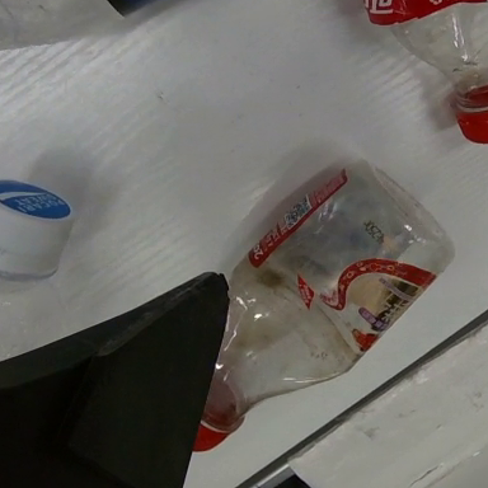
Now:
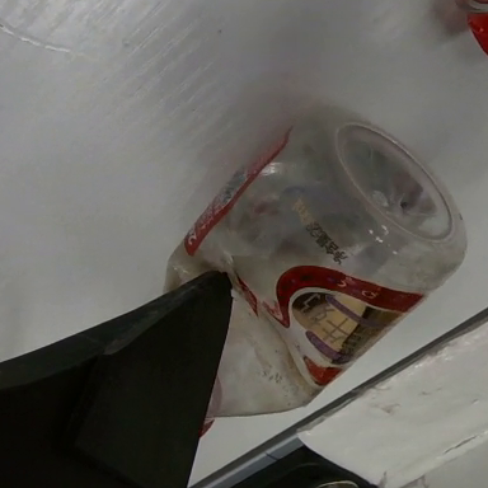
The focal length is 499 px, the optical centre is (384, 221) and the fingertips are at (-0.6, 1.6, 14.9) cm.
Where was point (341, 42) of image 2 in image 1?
[374, 127]
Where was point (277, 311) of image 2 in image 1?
[334, 299]
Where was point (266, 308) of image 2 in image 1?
[322, 298]
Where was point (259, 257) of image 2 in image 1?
[328, 256]
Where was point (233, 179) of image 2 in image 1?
[294, 209]
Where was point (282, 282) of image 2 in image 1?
[344, 274]
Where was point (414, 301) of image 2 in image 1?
[429, 280]
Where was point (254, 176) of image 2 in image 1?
[320, 203]
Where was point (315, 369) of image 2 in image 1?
[361, 337]
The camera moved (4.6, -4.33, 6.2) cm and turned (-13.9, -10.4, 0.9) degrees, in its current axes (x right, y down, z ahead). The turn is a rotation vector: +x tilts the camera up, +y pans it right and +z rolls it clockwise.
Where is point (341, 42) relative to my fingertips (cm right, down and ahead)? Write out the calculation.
Match in image 1: (374, 127)
Lens distortion: small
Corrected for the turn = (374, 127) rotated by (13.9, 10.4, -0.9) degrees = (466, -10)
Disparity in x = 466 - 341 = 125 px
Pixels from centre = 466 - 384 = 82 px
Depth = (focal length × move right - pixels from centre × move ahead) / disparity = (499 × 4.6 - 82 × 6.2) / 125 = (2295.4 - 508.4) / 125 = 1787 / 125 = 14.3 cm
Right of the camera = (x - centre x) × depth / focal length = (341 - 384) × 14.3 / 499 = -1.2 cm
Down from the camera = (y - centre y) × depth / focal length = (42 - 221) × 14.3 / 499 = -5.1 cm
Offset = (right, down, depth) - fingertips = (-1.2, -5.1, 14.3) - (-0.6, 1.6, 14.9) = (-0.6, -6.7, -0.6) cm
If I closed now, would that point be between the fingertips? no
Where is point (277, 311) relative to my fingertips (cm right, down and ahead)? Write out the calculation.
Match in image 1: (334, 299)
Lens distortion: small
Corrected for the turn = (334, 299) rotated by (13.9, 10.4, -0.9) degrees = (426, 177)
Disparity in x = 426 - 277 = 149 px
Pixels from centre = 426 - 384 = 42 px
Depth = (focal length × move right - pixels from centre × move ahead) / disparity = (499 × 4.6 - 42 × 6.2) / 149 = (2295.4 - 260.4) / 149 = 2035 / 149 = 13.7 cm
Right of the camera = (x - centre x) × depth / focal length = (277 - 384) × 13.7 / 499 = -2.9 cm
Down from the camera = (y - centre y) × depth / focal length = (311 - 221) × 13.7 / 499 = 2.5 cm
Offset = (right, down, depth) - fingertips = (-2.9, 2.5, 13.7) - (-0.6, 1.6, 14.9) = (-2.3, 0.9, -1.2) cm
If I closed now, would that point be between the fingertips? maybe
